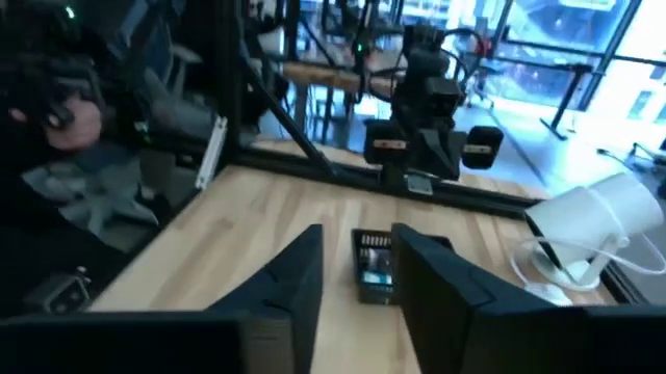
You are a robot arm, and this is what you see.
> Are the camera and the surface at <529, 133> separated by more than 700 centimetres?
No.
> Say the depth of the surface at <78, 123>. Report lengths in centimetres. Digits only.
57.5
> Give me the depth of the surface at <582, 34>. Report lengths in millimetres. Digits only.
3533
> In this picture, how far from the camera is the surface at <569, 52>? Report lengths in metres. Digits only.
3.628
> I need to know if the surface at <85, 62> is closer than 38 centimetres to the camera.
No.
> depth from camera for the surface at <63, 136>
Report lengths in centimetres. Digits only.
57.3
